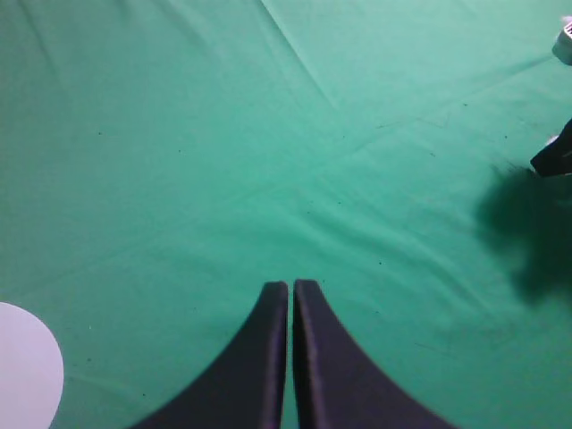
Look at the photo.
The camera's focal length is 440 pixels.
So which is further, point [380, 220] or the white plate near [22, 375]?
Point [380, 220]
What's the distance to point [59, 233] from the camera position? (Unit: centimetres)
34.3 cm
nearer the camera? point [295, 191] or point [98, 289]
Point [98, 289]
